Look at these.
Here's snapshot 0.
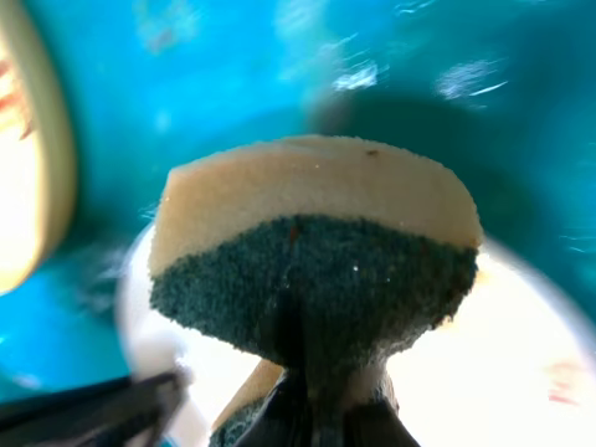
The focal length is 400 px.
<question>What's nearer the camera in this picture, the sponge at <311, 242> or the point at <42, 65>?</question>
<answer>Looks like the sponge at <311, 242>.</answer>
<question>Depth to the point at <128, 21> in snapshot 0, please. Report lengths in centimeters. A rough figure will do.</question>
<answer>14 centimeters from the camera.</answer>
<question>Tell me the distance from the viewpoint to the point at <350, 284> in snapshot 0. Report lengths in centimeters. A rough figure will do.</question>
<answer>Its depth is about 7 centimeters.</answer>
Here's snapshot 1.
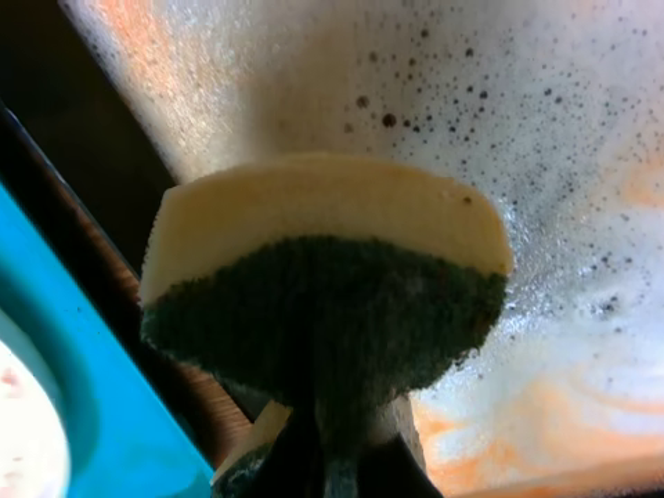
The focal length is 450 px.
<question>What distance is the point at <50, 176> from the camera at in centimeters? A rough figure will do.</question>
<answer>It's roughly 12 centimeters from the lens.</answer>
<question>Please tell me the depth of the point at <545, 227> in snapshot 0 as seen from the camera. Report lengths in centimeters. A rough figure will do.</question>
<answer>11 centimeters or so.</answer>
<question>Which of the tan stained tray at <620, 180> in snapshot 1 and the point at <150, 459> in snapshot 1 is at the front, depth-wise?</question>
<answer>Closer: the tan stained tray at <620, 180> in snapshot 1</answer>
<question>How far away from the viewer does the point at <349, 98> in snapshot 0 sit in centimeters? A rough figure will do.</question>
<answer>Looks like 12 centimeters.</answer>
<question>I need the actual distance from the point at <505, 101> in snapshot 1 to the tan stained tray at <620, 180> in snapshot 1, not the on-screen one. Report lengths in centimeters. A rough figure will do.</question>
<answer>Straight line: 4 centimeters.</answer>
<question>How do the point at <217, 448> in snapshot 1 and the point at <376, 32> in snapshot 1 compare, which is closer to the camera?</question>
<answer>That's the point at <376, 32> in snapshot 1.</answer>
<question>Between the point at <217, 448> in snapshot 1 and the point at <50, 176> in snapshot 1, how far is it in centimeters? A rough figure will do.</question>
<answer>It's about 12 centimeters.</answer>
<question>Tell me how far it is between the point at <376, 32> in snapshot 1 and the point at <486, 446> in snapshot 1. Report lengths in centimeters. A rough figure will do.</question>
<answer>Looks like 16 centimeters.</answer>
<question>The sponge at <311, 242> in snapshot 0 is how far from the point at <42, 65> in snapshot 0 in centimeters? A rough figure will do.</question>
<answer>Straight line: 16 centimeters.</answer>
